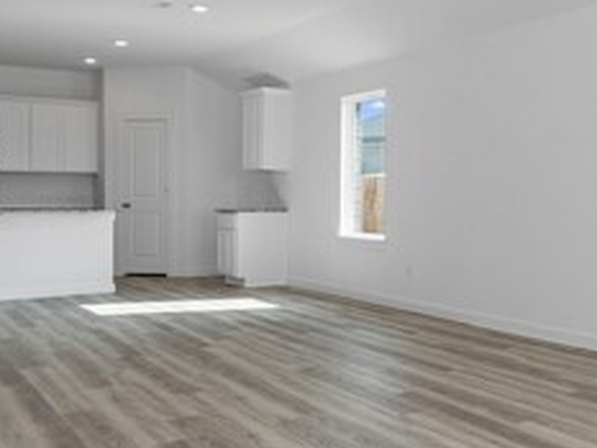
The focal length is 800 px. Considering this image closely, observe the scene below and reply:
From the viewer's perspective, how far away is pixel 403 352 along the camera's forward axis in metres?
5.43

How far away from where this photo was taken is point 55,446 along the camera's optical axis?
3.63 meters

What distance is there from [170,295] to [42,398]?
173 inches

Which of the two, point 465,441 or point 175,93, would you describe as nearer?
point 465,441

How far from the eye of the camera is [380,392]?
433cm

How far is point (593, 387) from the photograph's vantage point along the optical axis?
4.23m

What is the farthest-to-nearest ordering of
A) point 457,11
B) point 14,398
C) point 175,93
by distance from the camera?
point 175,93 > point 457,11 > point 14,398

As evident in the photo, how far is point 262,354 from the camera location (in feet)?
17.9

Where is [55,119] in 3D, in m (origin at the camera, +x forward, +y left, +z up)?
(11.06, 3.00, 1.37)

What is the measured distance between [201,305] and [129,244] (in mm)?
3340

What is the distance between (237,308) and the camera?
7778 millimetres

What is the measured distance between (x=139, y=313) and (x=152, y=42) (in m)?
3.12

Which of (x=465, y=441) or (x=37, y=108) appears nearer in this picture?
(x=465, y=441)

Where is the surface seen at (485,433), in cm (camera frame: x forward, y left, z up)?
(349, -83, -93)

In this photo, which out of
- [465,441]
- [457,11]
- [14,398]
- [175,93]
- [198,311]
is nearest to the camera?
[465,441]

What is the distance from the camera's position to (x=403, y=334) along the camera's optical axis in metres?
6.13

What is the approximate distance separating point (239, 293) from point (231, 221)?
1.13m

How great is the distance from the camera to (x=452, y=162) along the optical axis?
6760mm

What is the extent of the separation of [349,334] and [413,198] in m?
1.66

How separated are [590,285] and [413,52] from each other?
293 cm

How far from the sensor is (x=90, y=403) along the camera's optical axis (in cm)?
436

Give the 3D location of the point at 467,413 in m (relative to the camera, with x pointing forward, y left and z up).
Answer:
(3.85, -0.83, -0.92)
